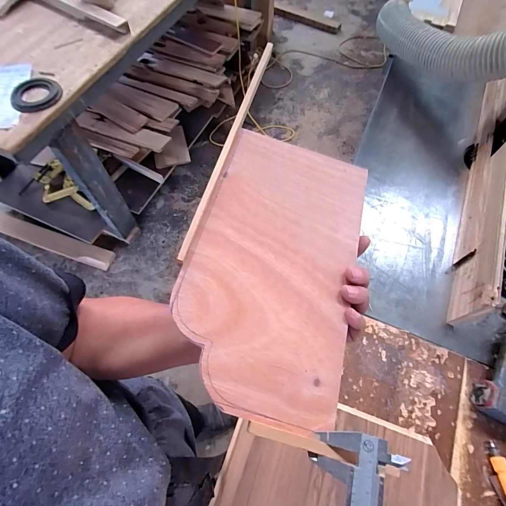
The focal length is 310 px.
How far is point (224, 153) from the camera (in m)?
0.381
